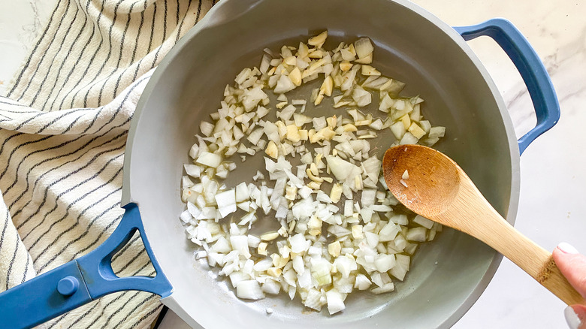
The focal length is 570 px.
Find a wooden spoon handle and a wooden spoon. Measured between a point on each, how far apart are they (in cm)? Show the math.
Wooden spoon handle: at (529, 258), depth ≈ 36.5 cm
Wooden spoon: at (466, 211), depth ≈ 39.0 cm
Offset in the image plane ≈ 4.2 cm
Depth offset = 39.0 - 36.5 = 2.5 cm
Distance = sqrt(offset in the image plane^2 + depth offset^2) = sqrt(4.2^2 + 2.5^2) = 4.9 cm
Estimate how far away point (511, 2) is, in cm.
47.1
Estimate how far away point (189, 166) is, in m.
0.457
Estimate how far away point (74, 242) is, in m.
0.440
